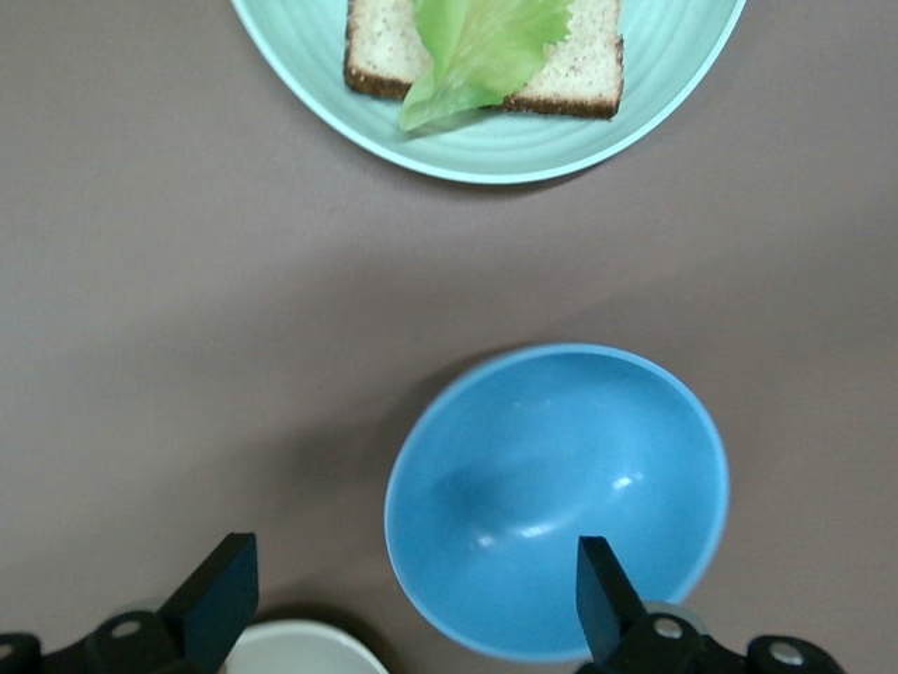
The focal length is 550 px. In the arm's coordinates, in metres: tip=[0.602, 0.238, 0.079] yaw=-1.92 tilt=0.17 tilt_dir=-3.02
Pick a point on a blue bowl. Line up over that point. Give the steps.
Blue bowl: pixel (559, 443)
Spot straight below the gripper: (417, 479)
Error right in the picture ~ 0.065 m
Error up in the picture ~ -0.003 m
Picture right, in the arm's axes = (cos(yaw), sin(yaw)) = (cos(-1.92), sin(-1.92)) = (-0.342, -0.940)
Picture up, in the arm's axes = (-sin(yaw), cos(yaw)) = (0.940, -0.342)
Move = error right * picture right + error up * picture up = 0.065 * (-0.342, -0.940) + (-0.003) * (0.940, -0.342) = (-0.025, -0.060) m
Goal = tip + move = (0.602, 0.238) + (-0.025, -0.060) = (0.577, 0.178) m
Distance to move = sqrt((-0.025)**2 + (-0.060)**2) = 0.065 m
Lined up already (within 0.02 m)? 0.065 >= 0.02, so no
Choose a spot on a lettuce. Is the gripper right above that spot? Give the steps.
Lettuce: pixel (484, 45)
Spot straight below the gripper: (417, 479)
Error right in the picture ~ 0.029 m
Error up in the picture ~ 0.156 m
Picture right, in the arm's axes = (cos(yaw), sin(yaw)) = (cos(-1.92), sin(-1.92)) = (-0.342, -0.940)
Picture up, in the arm's axes = (-sin(yaw), cos(yaw)) = (0.940, -0.342)
Move = error right * picture right + error up * picture up = 0.029 * (-0.342, -0.940) + 0.156 * (0.940, -0.342) = (0.137, -0.081) m
Goal = tip + move = (0.602, 0.238) + (0.137, -0.081) = (0.739, 0.157) m
Distance to move = sqrt(0.137**2 + (-0.081)**2) = 0.159 m
Lined up (within 0.02 m)? 0.159 >= 0.02, so no
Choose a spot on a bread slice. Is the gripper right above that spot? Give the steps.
Bread slice: pixel (578, 83)
Spot straight below the gripper: (417, 479)
Error right in the picture ~ 0.067 m
Error up in the picture ~ 0.147 m
Picture right, in the arm's axes = (cos(yaw), sin(yaw)) = (cos(-1.92), sin(-1.92)) = (-0.342, -0.940)
Picture up, in the arm's axes = (-sin(yaw), cos(yaw)) = (0.940, -0.342)
Move = error right * picture right + error up * picture up = 0.067 * (-0.342, -0.940) + 0.147 * (0.940, -0.342) = (0.115, -0.113) m
Goal = tip + move = (0.602, 0.238) + (0.115, -0.113) = (0.717, 0.125) m
Distance to move = sqrt(0.115**2 + (-0.113)**2) = 0.161 m
Lined up (within 0.02 m)? 0.161 >= 0.02, so no
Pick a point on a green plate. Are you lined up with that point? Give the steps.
Green plate: pixel (675, 38)
Spot straight below the gripper: (417, 479)
Error right in the picture ~ 0.108 m
Error up in the picture ~ 0.165 m
Picture right, in the arm's axes = (cos(yaw), sin(yaw)) = (cos(-1.92), sin(-1.92)) = (-0.342, -0.940)
Picture up, in the arm's axes = (-sin(yaw), cos(yaw)) = (0.940, -0.342)
Move = error right * picture right + error up * picture up = 0.108 * (-0.342, -0.940) + 0.165 * (0.940, -0.342) = (0.118, -0.158) m
Goal = tip + move = (0.602, 0.238) + (0.118, -0.158) = (0.720, 0.080) m
Distance to move = sqrt(0.118**2 + (-0.158)**2) = 0.197 m
Lined up (within 0.02 m)? 0.197 >= 0.02, so no
